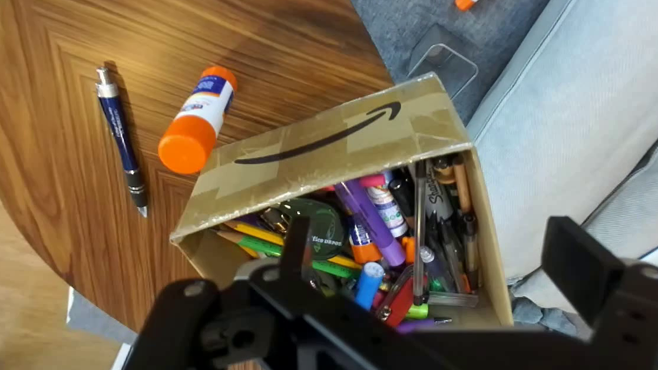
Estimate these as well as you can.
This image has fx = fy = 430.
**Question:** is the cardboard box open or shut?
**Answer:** open

**Question:** What depth would a depth sensor at the camera report for the glue stick at column 202, row 114 (millimeters)?
**Answer:** 264 mm

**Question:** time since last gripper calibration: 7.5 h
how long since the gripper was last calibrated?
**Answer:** It was last calibrated 7.5 h ago.

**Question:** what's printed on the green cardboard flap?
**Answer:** Flap is brown; a black curved arrow

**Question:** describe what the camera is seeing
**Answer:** A wrist-camera view of a cardboard box packed with pens, markers and other stationery, next to a wooden surface holding a pen and an orange-capped glue stick, with black gripper parts at the bottom and grey-blue fabric on the right.

